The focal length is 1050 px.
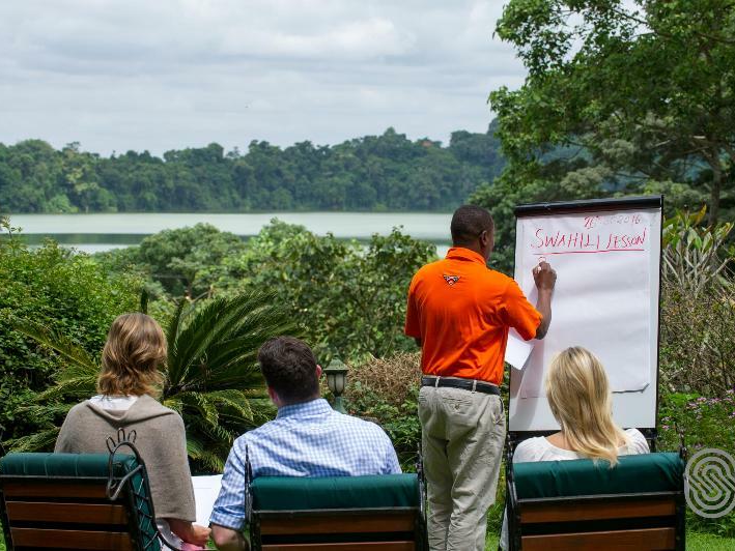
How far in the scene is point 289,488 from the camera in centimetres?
305

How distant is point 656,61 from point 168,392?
16012 mm

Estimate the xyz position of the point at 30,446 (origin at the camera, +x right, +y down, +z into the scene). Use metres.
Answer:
(-2.13, 1.08, 6.61)

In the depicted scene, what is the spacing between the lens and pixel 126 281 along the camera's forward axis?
9.79 meters

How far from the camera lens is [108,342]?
3797 millimetres

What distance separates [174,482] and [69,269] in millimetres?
4627

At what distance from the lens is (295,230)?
2526cm

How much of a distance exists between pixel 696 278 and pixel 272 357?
6069mm

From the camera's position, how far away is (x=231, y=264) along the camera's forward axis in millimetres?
15269

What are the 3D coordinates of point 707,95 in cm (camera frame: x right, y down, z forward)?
(766, -405, 2371)

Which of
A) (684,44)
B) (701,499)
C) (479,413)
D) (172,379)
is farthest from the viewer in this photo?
(684,44)

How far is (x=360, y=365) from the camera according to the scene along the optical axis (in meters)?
9.75

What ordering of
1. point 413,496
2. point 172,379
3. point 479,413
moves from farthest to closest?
point 172,379 > point 479,413 > point 413,496

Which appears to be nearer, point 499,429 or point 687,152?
point 499,429

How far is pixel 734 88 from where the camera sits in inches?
911

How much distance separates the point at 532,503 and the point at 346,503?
1.83ft

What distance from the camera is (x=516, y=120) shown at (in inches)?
1022

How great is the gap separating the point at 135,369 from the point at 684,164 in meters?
31.4

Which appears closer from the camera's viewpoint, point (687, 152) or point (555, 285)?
point (555, 285)

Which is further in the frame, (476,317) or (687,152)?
(687,152)

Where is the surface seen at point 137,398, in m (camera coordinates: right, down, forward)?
(-0.83, 0.44, 3.76)

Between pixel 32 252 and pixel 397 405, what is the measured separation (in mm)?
3386

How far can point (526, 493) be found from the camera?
316 centimetres
